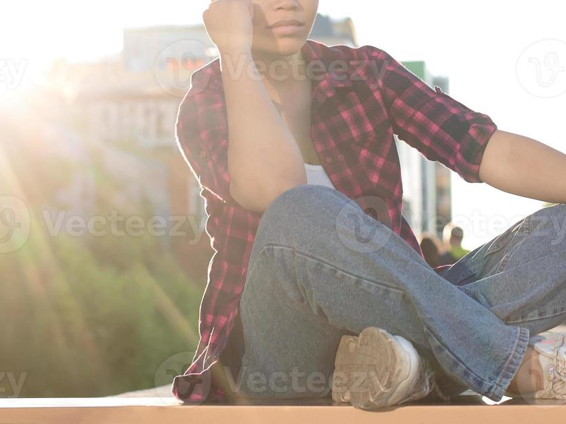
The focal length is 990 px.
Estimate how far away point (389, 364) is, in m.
1.998
